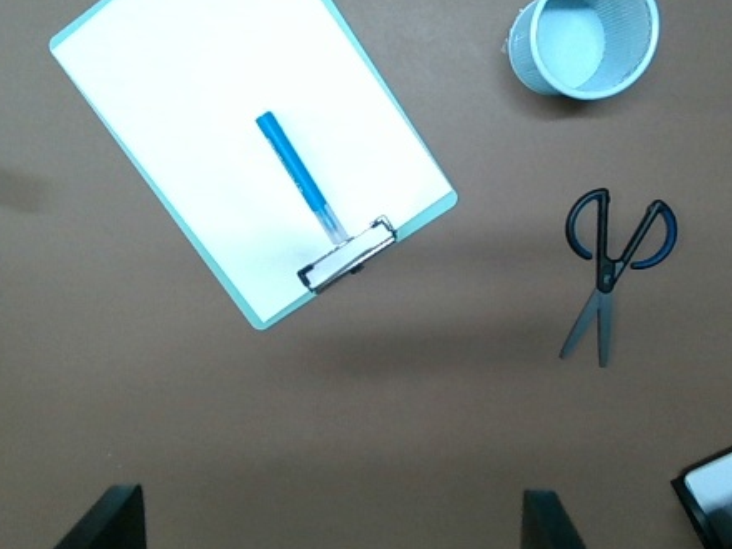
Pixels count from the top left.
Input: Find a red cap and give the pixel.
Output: red cap not visible
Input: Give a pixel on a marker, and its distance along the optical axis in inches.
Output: (298, 177), 22 in
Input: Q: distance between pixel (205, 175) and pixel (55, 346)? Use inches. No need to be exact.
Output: 9
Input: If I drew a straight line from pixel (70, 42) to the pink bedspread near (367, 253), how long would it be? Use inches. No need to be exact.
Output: no pink bedspread in this image
